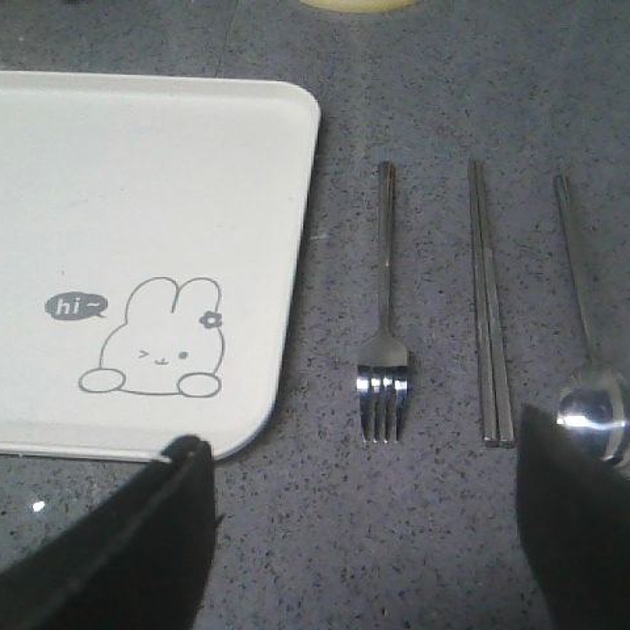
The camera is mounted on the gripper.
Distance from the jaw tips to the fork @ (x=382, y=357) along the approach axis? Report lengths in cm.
19 centimeters

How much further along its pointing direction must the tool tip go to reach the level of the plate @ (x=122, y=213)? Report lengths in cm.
27 centimeters

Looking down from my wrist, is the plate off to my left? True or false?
True

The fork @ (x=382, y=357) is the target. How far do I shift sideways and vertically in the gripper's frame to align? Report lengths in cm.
Right by 1 centimeter; down by 7 centimeters

